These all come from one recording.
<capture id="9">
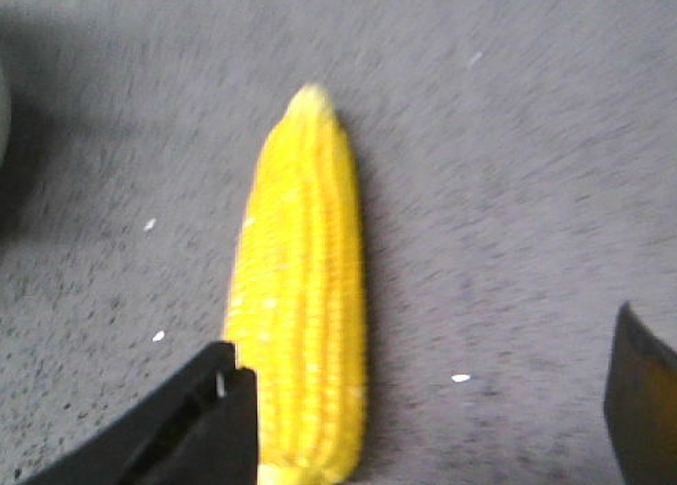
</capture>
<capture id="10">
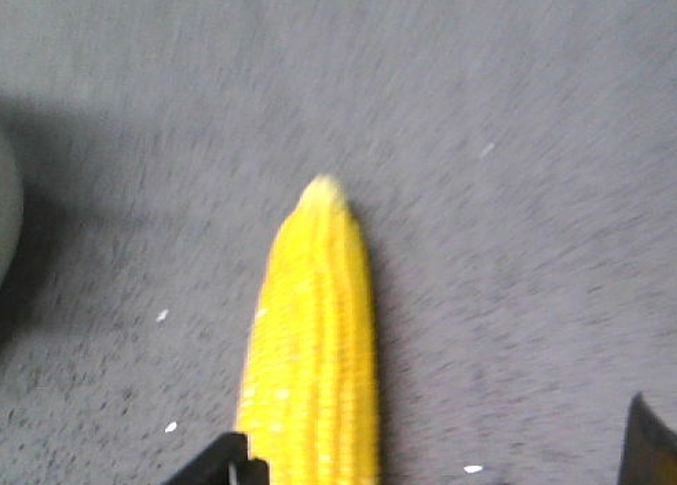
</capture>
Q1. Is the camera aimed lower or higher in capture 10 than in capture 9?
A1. higher

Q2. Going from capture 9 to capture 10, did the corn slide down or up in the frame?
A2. down

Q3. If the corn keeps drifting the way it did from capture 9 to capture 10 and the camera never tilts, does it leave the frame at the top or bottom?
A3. bottom

